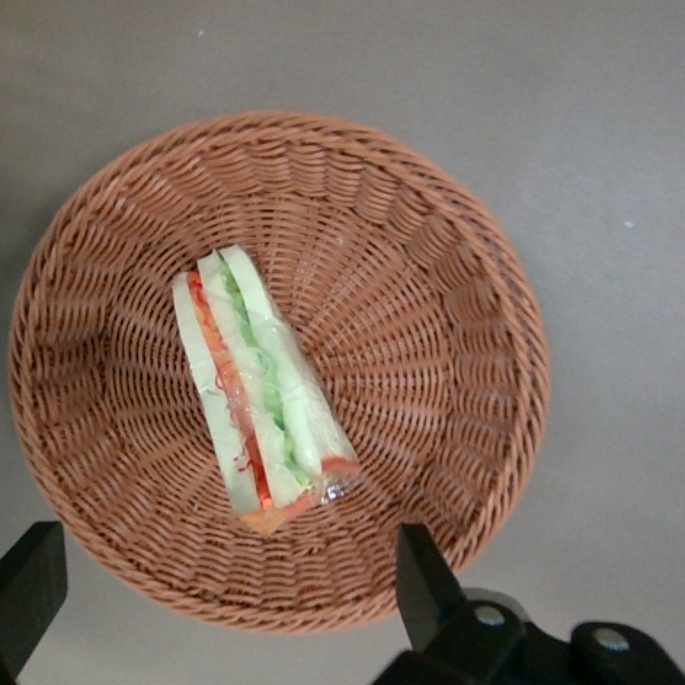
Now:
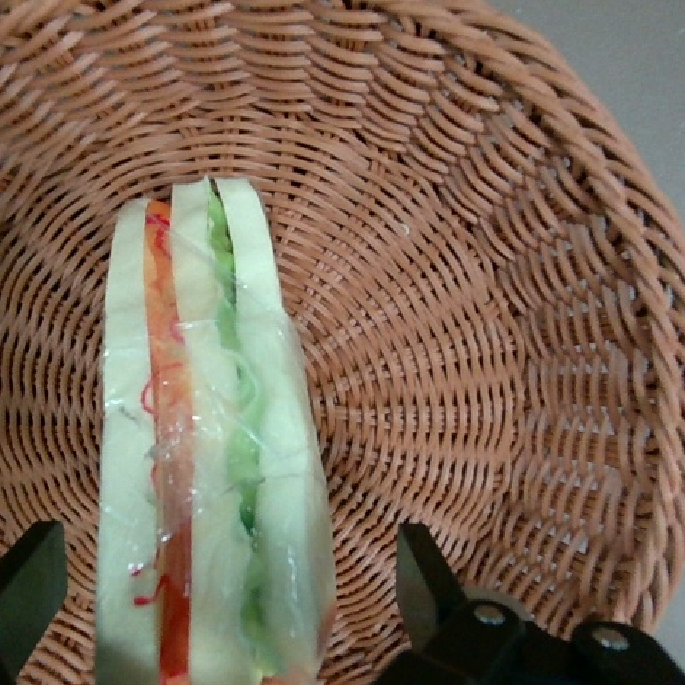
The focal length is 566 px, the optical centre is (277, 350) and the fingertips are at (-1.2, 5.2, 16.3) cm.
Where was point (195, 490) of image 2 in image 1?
[252, 418]
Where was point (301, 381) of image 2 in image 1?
[293, 352]
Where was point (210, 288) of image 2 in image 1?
[233, 317]
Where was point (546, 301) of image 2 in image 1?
[466, 321]
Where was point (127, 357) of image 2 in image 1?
[202, 365]
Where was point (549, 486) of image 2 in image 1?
[466, 431]
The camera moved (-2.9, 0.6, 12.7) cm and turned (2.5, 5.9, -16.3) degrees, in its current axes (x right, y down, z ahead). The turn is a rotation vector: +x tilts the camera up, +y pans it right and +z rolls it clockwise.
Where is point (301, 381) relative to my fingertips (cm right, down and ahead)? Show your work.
Same point in image 1: (293, 352)
Lens distortion: small
With the camera's turn undone = (293, 352) rotated by (-2.5, -5.9, 16.3) degrees = (231, 373)
Parallax in x = 231 - 301 = -70 px
Pixels from centre = 231 - 277 = -46 px
Depth = (focal length · move right - pixels from centre · move ahead) / parallax = (566 · (-2.9) - (-46) · 12.7) / (-70) = (-1641.4 - (-584.2)) / (-70) = -1057.2 / (-70) = 15.1 cm
Right of the camera = (x - centre x) · depth / focal length = (301 - 277) · 15.1 / 566 = 0.6 cm
Down from the camera = (y - centre y) · depth / focal length = (381 - 350) · 15.1 / 566 = 0.8 cm
From the fingertips = (right, down, depth) - fingertips = (0.6, 0.8, 15.1) - (-1.2, 5.2, 16.3) = (1.8, -4.4, -1.2) cm
Between the fingers? no
